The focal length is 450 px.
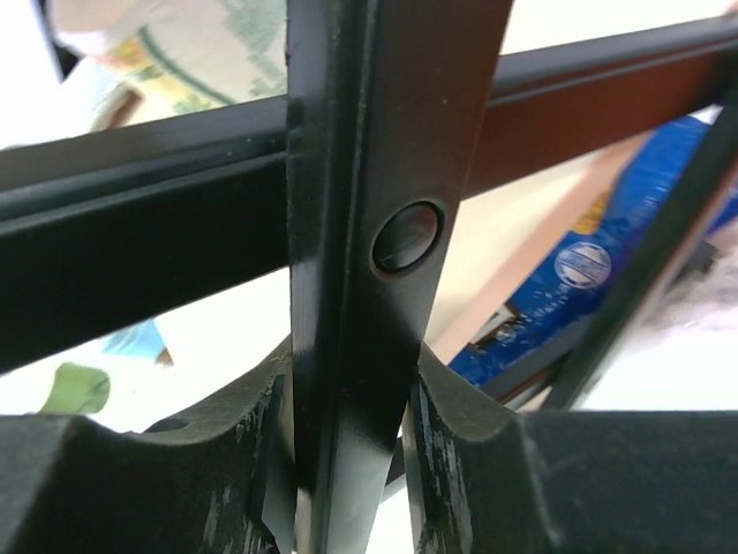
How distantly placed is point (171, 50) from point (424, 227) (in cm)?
33.3

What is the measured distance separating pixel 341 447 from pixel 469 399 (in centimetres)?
3.4

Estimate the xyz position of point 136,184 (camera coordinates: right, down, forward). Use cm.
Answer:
(-3.7, -1.5, 7.0)

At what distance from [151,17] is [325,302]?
1.281ft

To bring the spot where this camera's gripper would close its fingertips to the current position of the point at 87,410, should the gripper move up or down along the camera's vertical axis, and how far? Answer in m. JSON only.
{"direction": "down", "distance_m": 0.155}

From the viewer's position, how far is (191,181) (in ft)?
0.24

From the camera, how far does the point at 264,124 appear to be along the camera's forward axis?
8.3cm

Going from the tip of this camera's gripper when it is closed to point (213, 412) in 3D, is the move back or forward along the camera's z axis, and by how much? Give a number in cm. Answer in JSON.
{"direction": "back", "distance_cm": 6.8}

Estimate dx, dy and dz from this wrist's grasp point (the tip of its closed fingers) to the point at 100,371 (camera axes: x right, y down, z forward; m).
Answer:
(-0.385, 0.112, 0.498)

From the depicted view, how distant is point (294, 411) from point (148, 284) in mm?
45

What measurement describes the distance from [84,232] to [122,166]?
1.2 cm

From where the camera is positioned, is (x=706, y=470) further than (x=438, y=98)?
No

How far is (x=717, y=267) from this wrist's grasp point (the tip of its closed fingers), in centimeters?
29.2

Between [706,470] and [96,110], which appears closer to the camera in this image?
[706,470]

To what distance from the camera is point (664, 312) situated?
0.32m

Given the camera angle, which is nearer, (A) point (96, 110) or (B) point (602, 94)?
(B) point (602, 94)

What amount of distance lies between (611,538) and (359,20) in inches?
2.11

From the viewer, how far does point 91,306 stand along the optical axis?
7.5 cm

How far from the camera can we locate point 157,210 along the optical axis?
0.238 ft

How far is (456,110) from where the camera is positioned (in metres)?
0.06

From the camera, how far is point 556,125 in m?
0.12

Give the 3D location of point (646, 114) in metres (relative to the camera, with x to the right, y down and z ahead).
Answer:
(0.089, -0.054, 0.146)

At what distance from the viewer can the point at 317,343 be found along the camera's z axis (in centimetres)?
8.3

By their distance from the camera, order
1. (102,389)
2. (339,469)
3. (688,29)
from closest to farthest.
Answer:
(339,469) < (688,29) < (102,389)

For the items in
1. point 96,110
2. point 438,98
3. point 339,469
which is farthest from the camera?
point 96,110

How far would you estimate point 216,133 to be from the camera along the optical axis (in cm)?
8.0

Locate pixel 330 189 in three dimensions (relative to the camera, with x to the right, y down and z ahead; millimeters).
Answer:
(-6, -13, 64)
